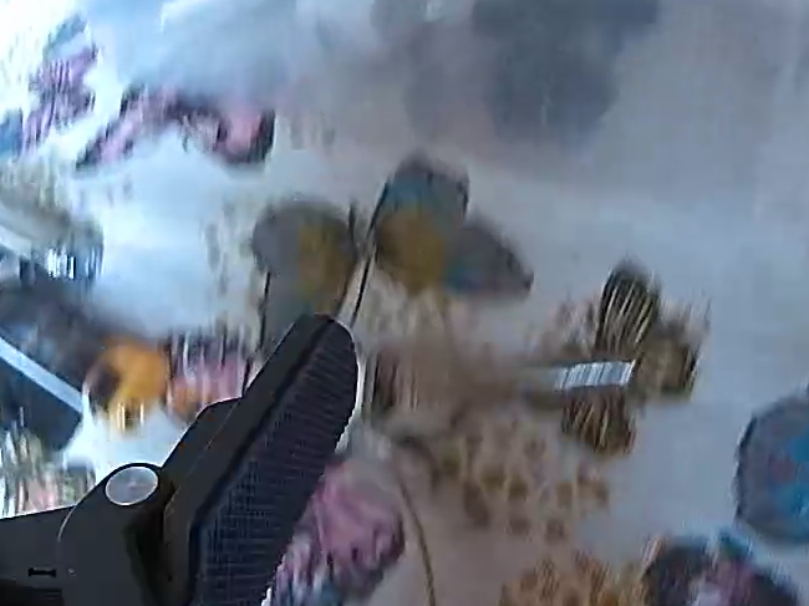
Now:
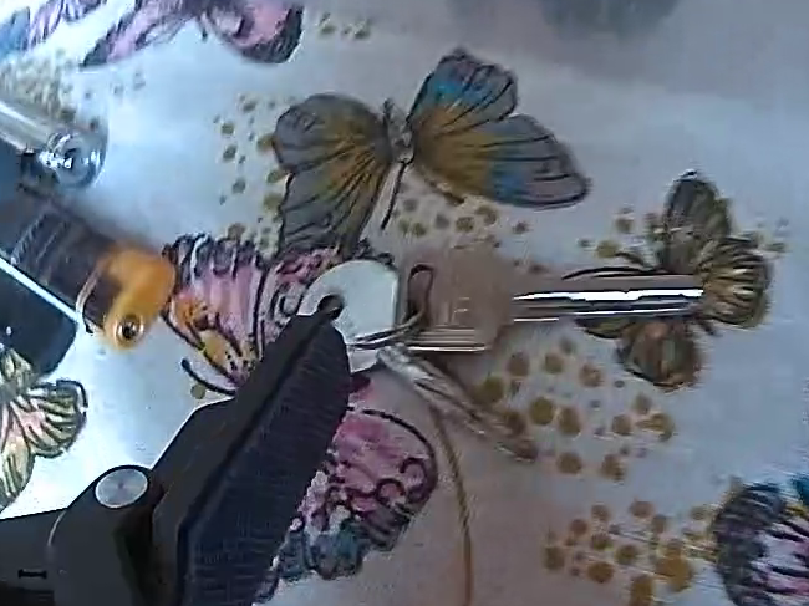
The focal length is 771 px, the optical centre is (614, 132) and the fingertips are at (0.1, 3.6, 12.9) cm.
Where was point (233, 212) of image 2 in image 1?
[218, 310]
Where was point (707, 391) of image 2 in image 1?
[640, 460]
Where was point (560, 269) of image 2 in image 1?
[509, 354]
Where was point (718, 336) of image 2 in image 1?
[649, 411]
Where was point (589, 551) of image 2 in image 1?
[538, 602]
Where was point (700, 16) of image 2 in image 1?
[634, 119]
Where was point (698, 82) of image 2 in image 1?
[633, 182]
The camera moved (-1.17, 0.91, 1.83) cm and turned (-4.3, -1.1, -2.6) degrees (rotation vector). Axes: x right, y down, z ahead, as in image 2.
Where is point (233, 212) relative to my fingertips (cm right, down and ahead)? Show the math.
Same point in image 1: (218, 310)
Lens distortion: too large to triangulate
Estimated depth ≈ 16.4 cm
Right of the camera ≈ -8.9 cm
Down from the camera ≈ 1.9 cm
Offset = (right, down, depth) - fingertips = (-8.9, 1.9, 16.4) - (0.1, 3.6, 12.9) = (-9.0, -1.7, 3.5) cm
Between the fingers? no
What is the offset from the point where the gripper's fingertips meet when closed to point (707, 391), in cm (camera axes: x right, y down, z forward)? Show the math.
Same point in image 1: (640, 460)
Lens distortion: large, but it has little effect on this depth
Corrected for the turn = (640, 460) rotated by (4.3, 1.1, 2.6) degrees = (641, 395)
Shift in x = 641 - 707 = -66 px
Pixels from centre = 641 - 614 = 27 px
Depth = (focal length · move right - pixels from centre · move ahead) / shift = (771 · (-1.17) - 27 · 1.83) / (-66) = (-902.07 - 49.41) / (-66) = -951.48 / (-66) = 14.4 cm
Right of the camera ≈ 1.8 cm
Down from the camera ≈ 5.1 cm
Offset = (right, down, depth) - fingertips = (1.8, 5.1, 14.4) - (0.1, 3.6, 12.9) = (1.7, 1.5, 1.5) cm
Between the fingers? maybe
